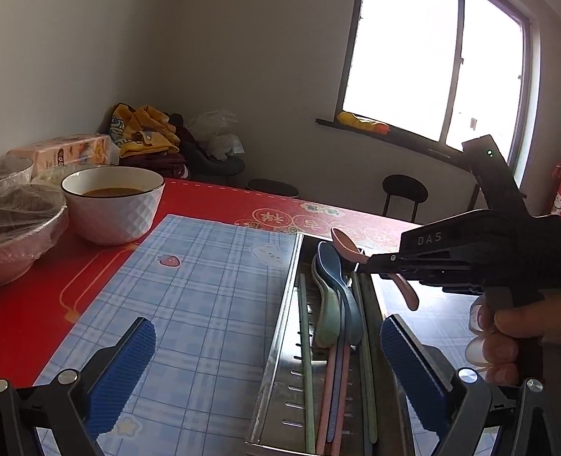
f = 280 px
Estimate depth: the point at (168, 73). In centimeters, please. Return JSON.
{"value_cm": 110.6}
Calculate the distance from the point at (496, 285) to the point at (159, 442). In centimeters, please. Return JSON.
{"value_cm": 23.2}
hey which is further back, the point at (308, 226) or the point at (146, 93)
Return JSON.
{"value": "point at (146, 93)"}
